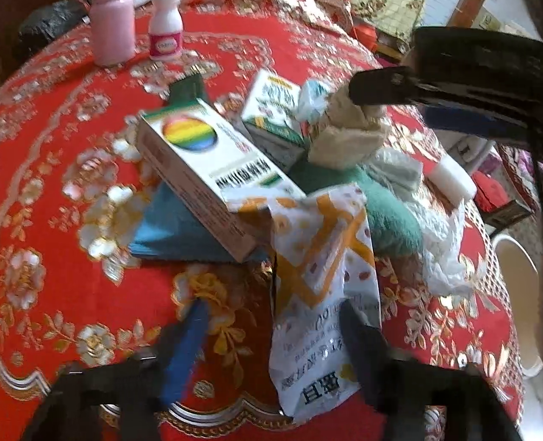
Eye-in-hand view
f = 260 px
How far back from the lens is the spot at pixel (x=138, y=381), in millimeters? 61
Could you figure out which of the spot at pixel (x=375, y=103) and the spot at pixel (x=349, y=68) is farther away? spot at pixel (x=349, y=68)
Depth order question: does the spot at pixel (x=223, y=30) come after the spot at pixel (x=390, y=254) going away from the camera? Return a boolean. true
